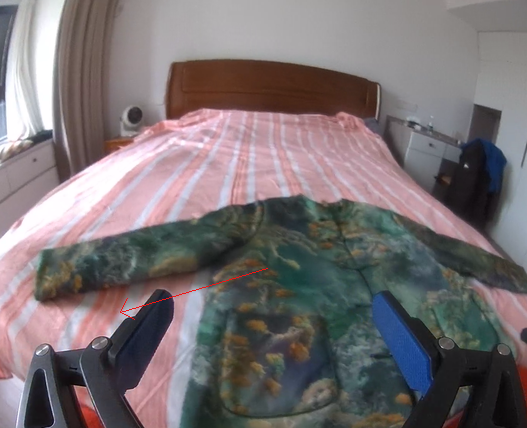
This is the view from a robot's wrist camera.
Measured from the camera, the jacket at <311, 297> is 346 mm away.
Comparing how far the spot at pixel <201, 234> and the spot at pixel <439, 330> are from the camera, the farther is the spot at pixel <201, 234>.
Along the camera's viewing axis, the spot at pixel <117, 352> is 60 mm out.
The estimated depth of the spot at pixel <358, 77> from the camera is 1702 mm.
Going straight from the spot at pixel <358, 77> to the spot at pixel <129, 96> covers 2078 mm.
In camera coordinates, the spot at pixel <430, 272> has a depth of 398 mm.
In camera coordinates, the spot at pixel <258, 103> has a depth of 1768 mm.
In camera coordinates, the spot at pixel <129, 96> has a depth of 1791 mm.
